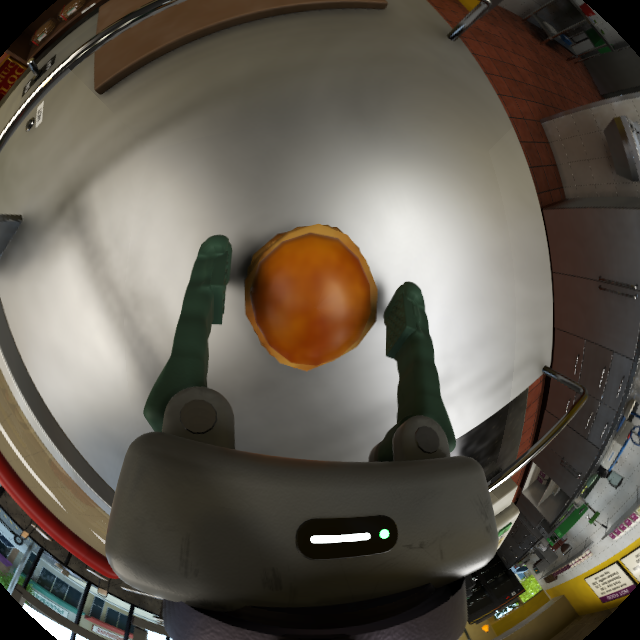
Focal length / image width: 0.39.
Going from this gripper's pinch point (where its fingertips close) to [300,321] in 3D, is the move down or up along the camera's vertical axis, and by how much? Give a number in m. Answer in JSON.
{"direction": "down", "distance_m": 0.023}

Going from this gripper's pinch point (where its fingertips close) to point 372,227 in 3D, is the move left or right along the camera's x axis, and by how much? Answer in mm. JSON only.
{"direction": "right", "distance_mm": 36}

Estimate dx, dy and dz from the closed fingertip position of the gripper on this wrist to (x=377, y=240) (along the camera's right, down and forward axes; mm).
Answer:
(39, -28, 14)

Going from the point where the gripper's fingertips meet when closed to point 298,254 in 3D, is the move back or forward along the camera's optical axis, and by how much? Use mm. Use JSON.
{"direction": "back", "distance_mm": 22}

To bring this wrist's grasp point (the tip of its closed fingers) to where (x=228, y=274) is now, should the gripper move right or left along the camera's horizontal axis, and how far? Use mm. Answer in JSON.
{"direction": "left", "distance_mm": 44}

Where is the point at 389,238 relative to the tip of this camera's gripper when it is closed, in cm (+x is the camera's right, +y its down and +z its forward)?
(4.7, -3.0, 1.5)

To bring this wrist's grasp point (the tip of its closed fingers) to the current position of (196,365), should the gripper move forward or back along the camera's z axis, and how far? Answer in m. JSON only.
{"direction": "back", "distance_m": 0.069}

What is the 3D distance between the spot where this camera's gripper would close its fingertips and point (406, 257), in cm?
6.6

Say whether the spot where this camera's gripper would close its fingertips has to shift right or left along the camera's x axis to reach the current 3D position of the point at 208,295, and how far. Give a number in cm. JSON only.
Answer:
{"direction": "left", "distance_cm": 4.0}

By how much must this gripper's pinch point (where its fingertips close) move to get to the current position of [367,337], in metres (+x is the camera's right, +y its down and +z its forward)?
(0.035, 0.034, 0.030)

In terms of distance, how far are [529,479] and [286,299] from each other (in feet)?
13.142

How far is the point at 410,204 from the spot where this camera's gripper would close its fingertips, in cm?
8.3

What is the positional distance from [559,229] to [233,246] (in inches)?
74.45

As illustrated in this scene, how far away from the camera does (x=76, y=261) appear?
0.389 feet

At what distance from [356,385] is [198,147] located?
19.3 centimetres

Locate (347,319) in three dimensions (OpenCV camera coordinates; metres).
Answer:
(0.013, 0.000, 0.119)

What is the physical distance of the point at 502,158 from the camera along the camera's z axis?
143 millimetres

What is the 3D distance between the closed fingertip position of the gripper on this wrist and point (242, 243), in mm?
49

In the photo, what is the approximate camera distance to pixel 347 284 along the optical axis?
0.116 m

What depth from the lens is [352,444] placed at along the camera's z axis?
18.7 cm
